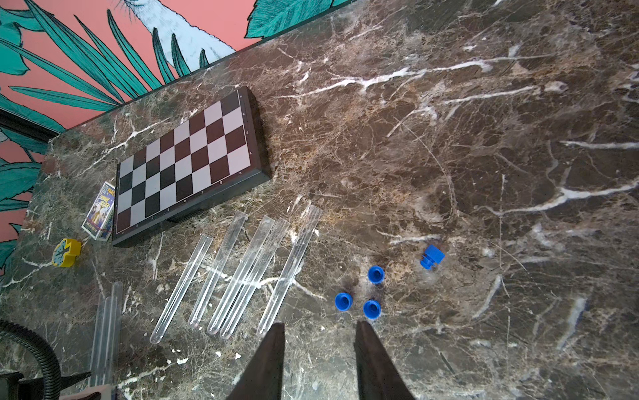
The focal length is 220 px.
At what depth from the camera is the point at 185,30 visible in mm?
409

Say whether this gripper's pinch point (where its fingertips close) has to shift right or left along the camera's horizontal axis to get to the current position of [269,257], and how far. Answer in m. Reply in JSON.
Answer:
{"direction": "left", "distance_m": 0.059}

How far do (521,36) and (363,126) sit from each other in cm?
18.7

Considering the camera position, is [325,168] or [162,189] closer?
[325,168]

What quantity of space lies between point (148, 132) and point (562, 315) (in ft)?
2.077

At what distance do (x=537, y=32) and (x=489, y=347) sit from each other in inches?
11.91

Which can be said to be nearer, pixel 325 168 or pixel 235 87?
pixel 325 168

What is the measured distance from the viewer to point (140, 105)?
47.9 centimetres

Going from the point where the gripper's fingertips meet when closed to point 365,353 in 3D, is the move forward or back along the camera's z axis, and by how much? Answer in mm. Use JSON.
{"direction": "back", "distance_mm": 22}

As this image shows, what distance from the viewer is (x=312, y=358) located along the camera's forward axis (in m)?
0.235

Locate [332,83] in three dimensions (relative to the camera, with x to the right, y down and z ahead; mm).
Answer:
(24, -161, 317)

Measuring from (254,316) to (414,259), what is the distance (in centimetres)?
19.3

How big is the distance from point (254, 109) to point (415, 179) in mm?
248

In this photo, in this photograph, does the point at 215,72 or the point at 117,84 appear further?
the point at 117,84

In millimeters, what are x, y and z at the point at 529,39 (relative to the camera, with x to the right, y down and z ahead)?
(230, -167, 241)

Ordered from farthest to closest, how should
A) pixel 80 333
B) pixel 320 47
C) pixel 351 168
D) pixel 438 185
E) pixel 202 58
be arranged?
pixel 202 58 > pixel 80 333 > pixel 320 47 > pixel 351 168 > pixel 438 185

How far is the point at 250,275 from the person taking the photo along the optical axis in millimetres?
285

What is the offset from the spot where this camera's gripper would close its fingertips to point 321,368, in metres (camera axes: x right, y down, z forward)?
(0.005, 0.105, 0.135)

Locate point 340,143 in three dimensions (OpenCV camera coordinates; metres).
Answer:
(0.031, -0.074, 0.288)

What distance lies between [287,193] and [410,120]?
17.2cm

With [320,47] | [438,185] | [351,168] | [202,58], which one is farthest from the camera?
[202,58]

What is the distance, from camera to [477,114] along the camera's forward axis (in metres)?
0.240

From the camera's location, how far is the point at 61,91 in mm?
507

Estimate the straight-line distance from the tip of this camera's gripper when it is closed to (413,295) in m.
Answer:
0.158

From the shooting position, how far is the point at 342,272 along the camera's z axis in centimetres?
24.6

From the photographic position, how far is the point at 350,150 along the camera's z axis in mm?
281

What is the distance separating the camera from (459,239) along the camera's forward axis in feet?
0.712
